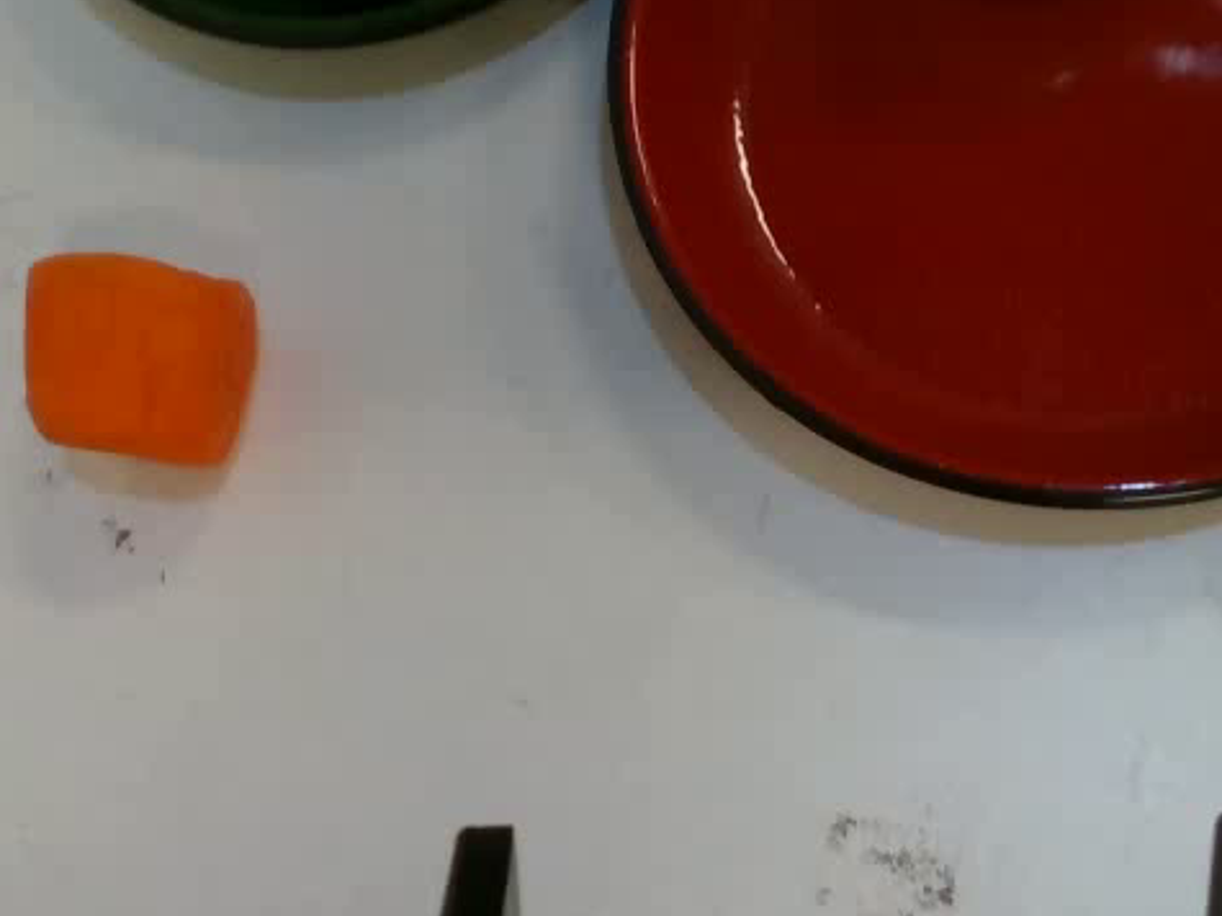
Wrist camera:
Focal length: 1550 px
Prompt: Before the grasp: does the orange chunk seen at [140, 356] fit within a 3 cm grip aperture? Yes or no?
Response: no

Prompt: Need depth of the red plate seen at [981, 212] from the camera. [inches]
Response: Maybe 16.2 in.

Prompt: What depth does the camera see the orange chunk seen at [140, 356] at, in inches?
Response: Somewhere near 15.9 in.

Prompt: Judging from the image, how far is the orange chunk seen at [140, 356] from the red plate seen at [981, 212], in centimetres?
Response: I'd say 22.3 cm.

